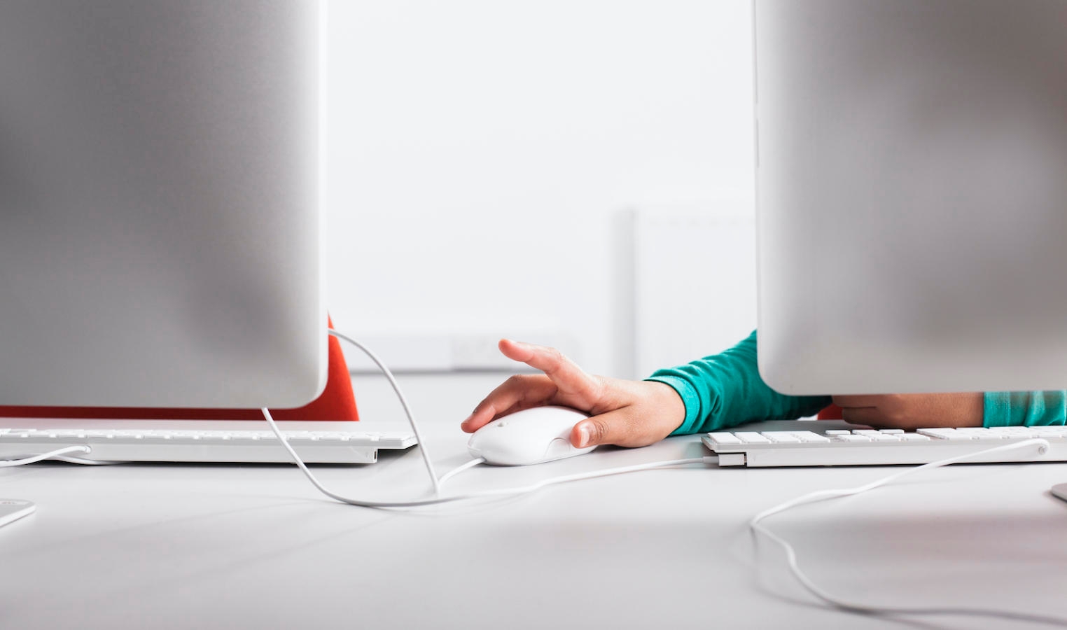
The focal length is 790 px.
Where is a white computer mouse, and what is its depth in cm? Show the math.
Location: (528, 437)
Edges: (468, 448), (588, 416)
Size in pixels = √((588 - 468)² + (448 - 416)²) = 124 px
True size ≈ 10.0 cm
Distance from the camera = focal length × true size / size in pixels = 790 × 10.0 / 124 = 63.7 cm
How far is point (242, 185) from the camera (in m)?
0.469
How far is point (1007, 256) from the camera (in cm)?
43.7
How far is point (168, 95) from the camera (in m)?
0.473
